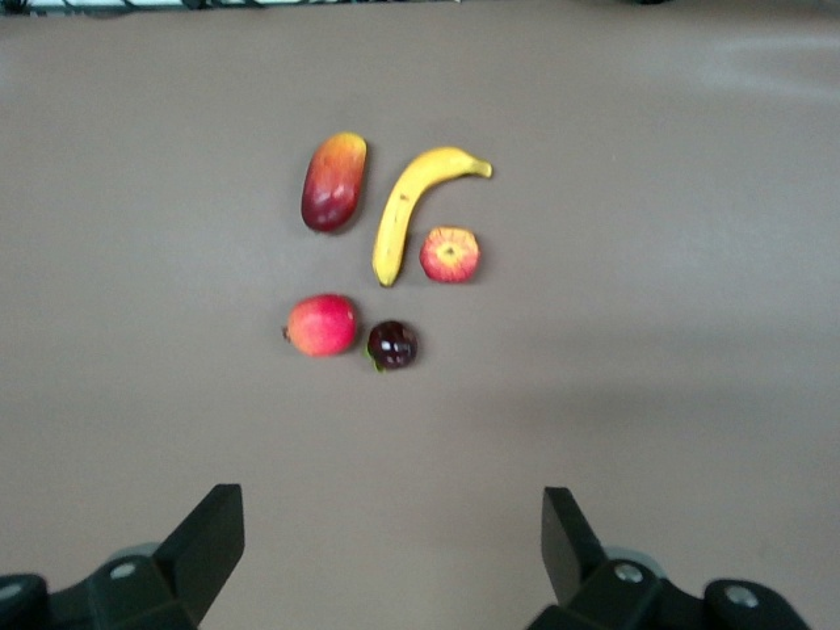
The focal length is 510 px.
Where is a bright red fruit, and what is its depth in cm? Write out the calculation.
Pixel: (319, 328)
Edges: (286, 325), (356, 325)
Apparent size = 356 − 286 = 70 px
True size ≈ 8.0 cm
Distance = focal length × true size / apparent size = 510 × 8.0 / 70 = 58.3 cm
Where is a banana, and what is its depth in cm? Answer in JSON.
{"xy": [439, 164], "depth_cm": 59.4}
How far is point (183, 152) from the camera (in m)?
0.639
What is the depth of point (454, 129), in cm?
62.4
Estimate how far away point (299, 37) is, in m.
0.625
